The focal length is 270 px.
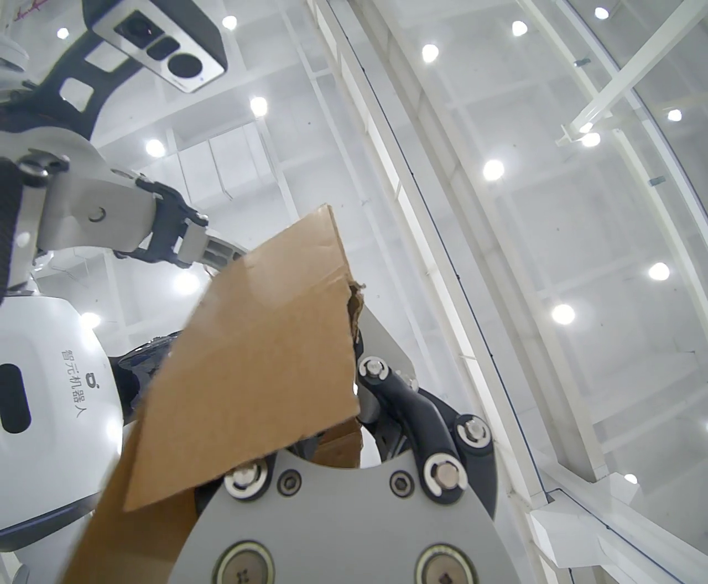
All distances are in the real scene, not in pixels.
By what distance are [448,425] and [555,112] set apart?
5.051m

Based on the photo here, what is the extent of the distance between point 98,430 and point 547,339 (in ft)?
12.900

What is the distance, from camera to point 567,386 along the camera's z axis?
3022 mm

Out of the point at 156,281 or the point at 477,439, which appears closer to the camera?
the point at 477,439

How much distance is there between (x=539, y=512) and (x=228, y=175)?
6.425 metres

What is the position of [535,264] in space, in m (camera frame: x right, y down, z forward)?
(2.460, -0.442, 3.326)

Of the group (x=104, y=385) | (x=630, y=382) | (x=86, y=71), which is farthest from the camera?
(x=630, y=382)

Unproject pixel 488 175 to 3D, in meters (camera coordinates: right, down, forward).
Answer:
(1.936, -1.664, 3.475)

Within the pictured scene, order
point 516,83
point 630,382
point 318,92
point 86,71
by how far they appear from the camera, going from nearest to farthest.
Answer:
point 86,71 < point 630,382 < point 516,83 < point 318,92

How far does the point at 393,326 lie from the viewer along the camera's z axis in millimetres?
3949

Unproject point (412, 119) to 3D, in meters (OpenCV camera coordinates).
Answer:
(0.996, -2.633, 3.797)

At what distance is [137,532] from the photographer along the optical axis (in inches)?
2.62

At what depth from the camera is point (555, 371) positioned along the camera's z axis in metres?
3.085

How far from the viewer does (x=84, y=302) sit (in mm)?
4035

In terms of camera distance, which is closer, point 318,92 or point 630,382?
point 630,382

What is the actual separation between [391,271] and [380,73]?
122.74 inches

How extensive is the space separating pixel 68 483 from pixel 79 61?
1.280 feet

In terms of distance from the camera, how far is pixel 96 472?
29.1 cm

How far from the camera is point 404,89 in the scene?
12.481 feet

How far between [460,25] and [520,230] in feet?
10.537

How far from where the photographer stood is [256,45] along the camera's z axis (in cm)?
429.1

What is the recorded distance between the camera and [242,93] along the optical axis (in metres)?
4.314

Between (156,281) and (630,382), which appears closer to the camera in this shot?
(630,382)
